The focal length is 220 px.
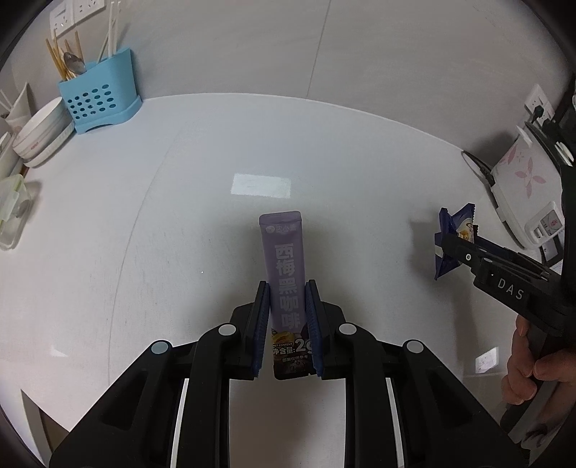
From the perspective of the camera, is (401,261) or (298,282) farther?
(401,261)

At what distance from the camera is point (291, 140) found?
0.288 metres

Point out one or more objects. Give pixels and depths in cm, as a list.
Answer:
- purple coffee sachet [284,274]: 12.8 cm
- white worktop [143,234]: 19.5 cm

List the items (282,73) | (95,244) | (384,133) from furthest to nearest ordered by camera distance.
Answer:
(384,133) > (282,73) > (95,244)

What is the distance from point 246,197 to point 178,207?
7.5 centimetres

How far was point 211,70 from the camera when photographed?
0.950 feet

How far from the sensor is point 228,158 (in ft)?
0.839

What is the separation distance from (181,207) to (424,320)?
0.941 ft

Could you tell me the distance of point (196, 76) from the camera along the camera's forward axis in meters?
0.296

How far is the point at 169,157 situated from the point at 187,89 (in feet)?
0.623

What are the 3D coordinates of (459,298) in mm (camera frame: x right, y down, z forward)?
(221, 78, 209)

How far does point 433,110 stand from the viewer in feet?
1.076

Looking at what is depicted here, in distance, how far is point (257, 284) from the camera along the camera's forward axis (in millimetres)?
190

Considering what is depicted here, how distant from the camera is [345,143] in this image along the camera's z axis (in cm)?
30.3

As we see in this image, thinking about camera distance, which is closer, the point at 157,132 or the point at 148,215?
the point at 148,215

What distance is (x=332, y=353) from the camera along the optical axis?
0.226 feet

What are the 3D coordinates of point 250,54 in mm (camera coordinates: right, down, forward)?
(-58, -301, 269)

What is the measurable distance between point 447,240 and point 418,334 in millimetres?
102
